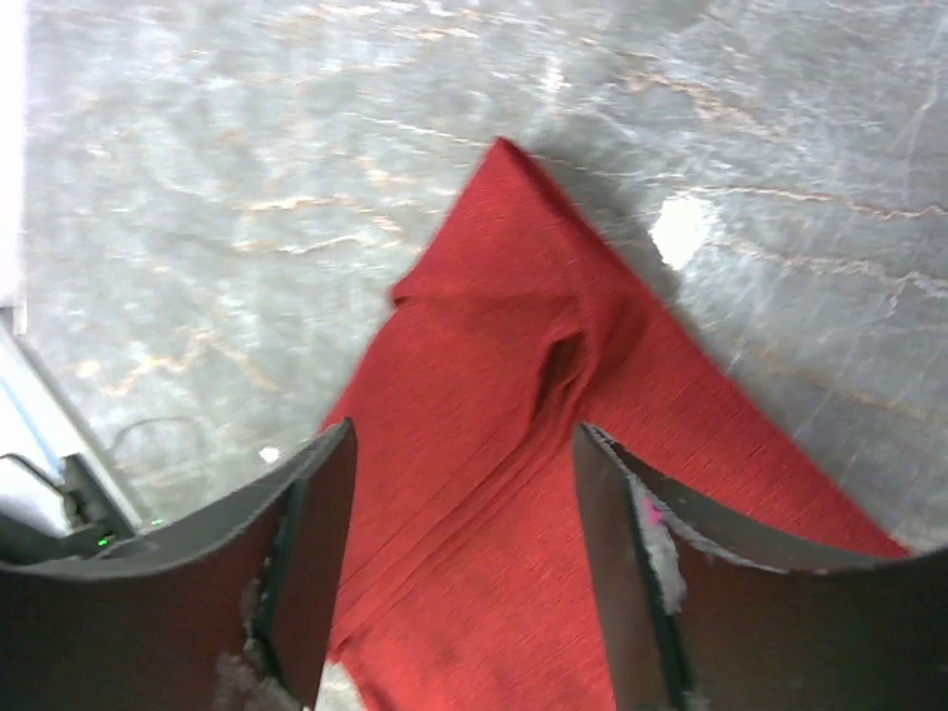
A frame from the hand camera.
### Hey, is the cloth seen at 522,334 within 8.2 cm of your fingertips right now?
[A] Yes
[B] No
A

